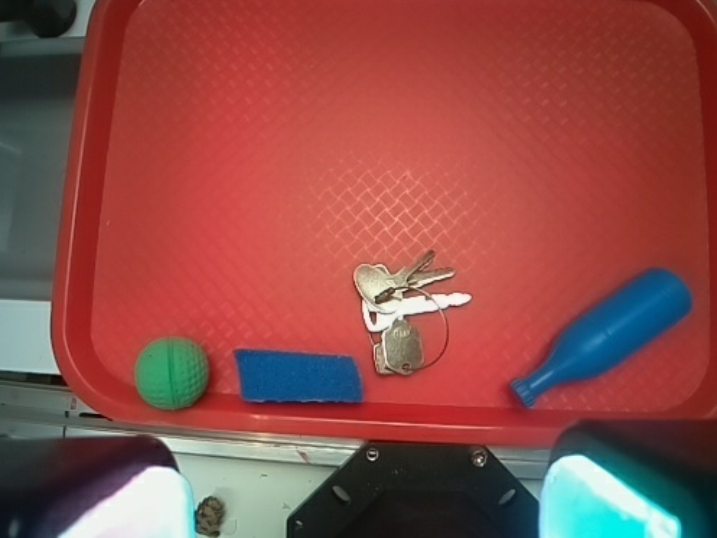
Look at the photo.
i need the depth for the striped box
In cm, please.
I don't see a striped box.

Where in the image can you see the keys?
column 404, row 309

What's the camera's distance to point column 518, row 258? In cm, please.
Point column 518, row 258 has a depth from the camera of 28.9 cm.

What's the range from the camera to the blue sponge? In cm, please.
The z-distance from the camera to the blue sponge is 26.8 cm.

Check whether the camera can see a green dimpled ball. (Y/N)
Y.

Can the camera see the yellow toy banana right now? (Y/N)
N.

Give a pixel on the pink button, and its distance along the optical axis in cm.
I'd need a view that shows the pink button, and this one doesn't.

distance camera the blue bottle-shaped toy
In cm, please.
In this image, the depth of the blue bottle-shaped toy is roughly 25.9 cm.

